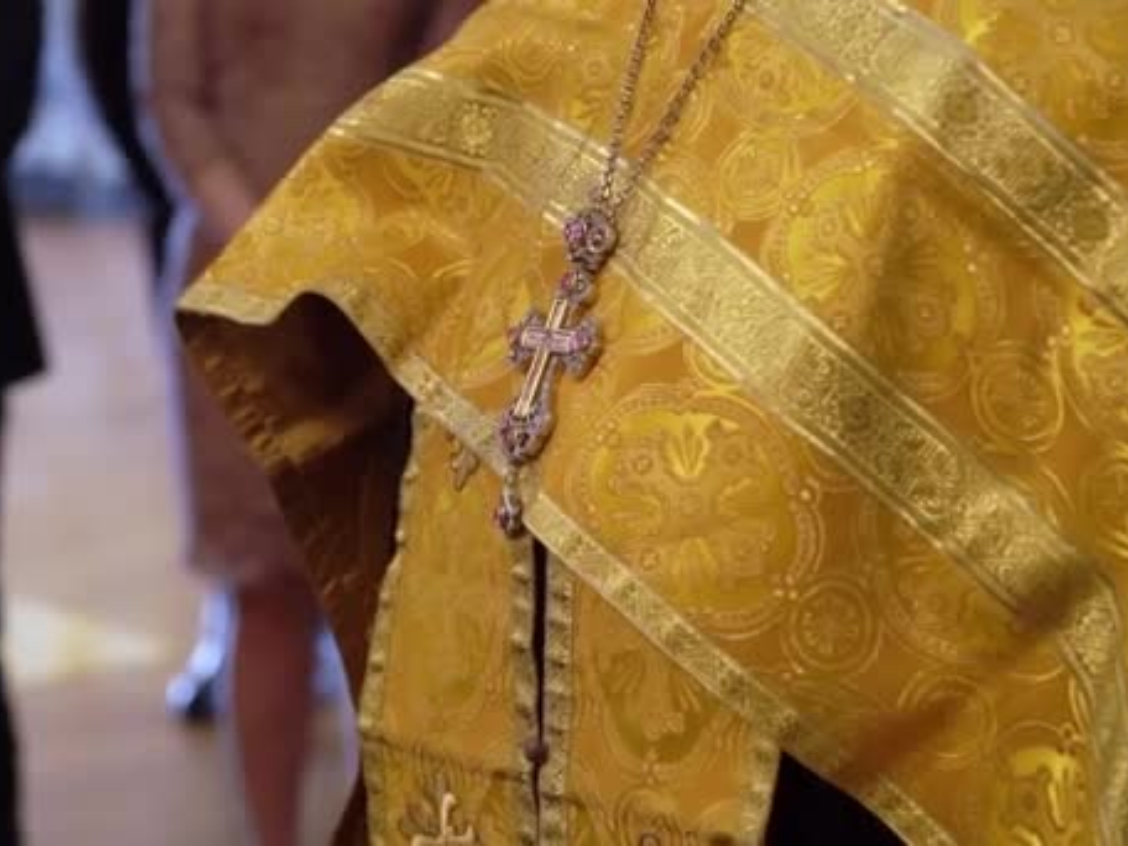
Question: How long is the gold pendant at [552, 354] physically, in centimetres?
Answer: about 14.5 centimetres

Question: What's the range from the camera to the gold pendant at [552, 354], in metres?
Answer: about 1.473 metres

